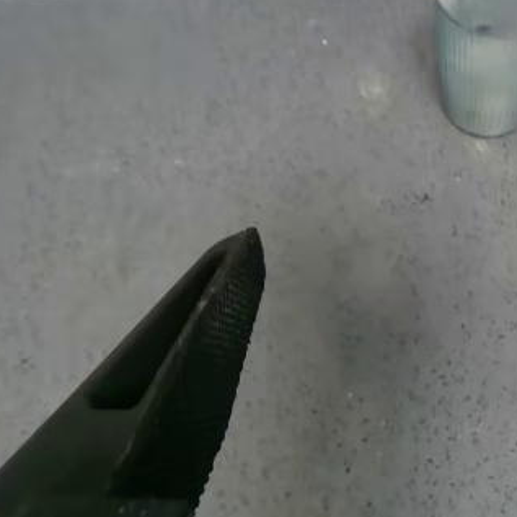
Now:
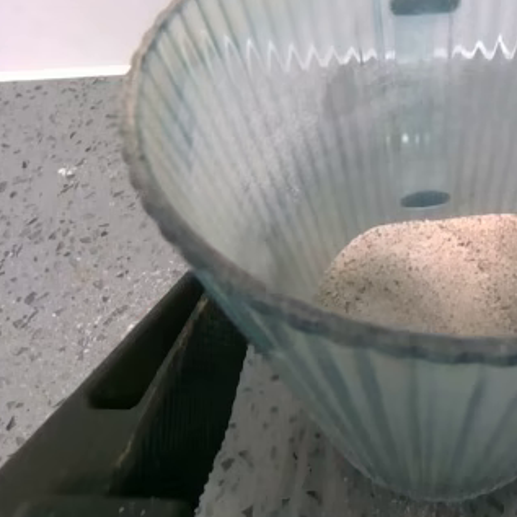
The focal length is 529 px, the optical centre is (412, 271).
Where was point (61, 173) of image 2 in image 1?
[312, 21]
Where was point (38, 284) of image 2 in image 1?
[320, 69]
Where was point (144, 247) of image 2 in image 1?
[360, 54]
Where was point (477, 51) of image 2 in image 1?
out of view
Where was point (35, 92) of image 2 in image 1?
out of view
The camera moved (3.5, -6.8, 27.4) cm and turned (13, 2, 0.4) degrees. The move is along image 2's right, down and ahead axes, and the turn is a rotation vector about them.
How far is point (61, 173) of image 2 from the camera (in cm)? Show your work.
In image 1: (312, 21)
Lens distortion: small
Without the rotation = (312, 21) rotated by (-13, -2, -0.4) degrees = (300, 155)
Disparity in x = 300 − 61 = 239 px
Pixels from centre = 300 − 412 = -112 px
Depth = (focal length × move right − pixels from centre × move ahead) ÷ disparity = (529 × 3.5 − (-112) × 27.4) ÷ 239 = (1851.5 − (-3068.8)) ÷ 239 = 4920.3 ÷ 239 = 20.6 cm
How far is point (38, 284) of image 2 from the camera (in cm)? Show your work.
In image 1: (320, 69)
Lens distortion: small
Without the rotation = (320, 69) rotated by (-13, -2, -0.4) degrees = (306, 197)
Disparity in x = 306 − 38 = 268 px
Pixels from centre = 306 − 412 = -106 px
Depth = (focal length × move right − pixels from centre × move ahead) ÷ disparity = (529 × 3.5 − (-106) × 27.4) ÷ 268 = (1851.5 − (-2904.4)) ÷ 268 = 4755.9 ÷ 268 = 17.7 cm
